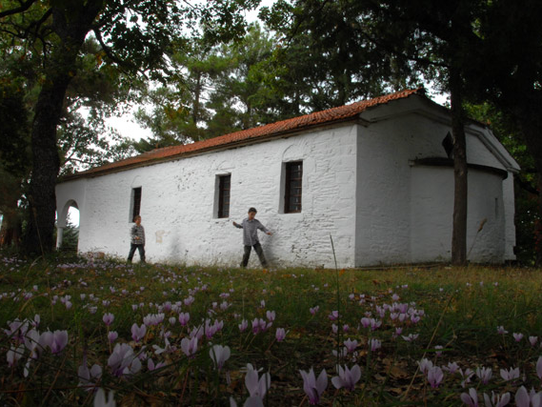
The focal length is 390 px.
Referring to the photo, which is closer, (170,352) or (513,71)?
(170,352)

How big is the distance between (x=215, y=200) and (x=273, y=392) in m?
13.9

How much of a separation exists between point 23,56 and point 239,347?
35.8ft

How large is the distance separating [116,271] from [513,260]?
13.9 meters

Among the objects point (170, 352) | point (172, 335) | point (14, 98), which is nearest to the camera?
point (170, 352)

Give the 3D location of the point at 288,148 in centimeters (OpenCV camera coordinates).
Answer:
(57, -183, 1298)

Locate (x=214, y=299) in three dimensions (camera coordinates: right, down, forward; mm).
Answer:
(-540, 927, 3796)

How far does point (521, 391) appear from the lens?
0.80m

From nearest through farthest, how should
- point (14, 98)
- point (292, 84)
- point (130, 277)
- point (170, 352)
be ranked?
1. point (170, 352)
2. point (130, 277)
3. point (14, 98)
4. point (292, 84)

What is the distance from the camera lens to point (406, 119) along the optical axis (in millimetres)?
12989

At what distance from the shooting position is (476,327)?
232 cm

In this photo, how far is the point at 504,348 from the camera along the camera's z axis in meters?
2.27

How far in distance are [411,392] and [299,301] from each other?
197 centimetres

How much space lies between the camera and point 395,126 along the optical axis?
12607mm

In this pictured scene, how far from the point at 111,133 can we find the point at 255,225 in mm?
16258

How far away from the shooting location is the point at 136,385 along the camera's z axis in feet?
4.29

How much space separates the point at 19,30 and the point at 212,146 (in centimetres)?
689

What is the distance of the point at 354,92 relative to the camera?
857 inches

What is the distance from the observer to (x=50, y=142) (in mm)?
11125

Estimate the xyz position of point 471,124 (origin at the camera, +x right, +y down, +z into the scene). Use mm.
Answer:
(7693, -3024, 14883)

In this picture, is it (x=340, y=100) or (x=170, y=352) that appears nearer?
(x=170, y=352)

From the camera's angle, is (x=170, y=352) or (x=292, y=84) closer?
(x=170, y=352)

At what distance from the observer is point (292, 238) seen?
12.2 meters
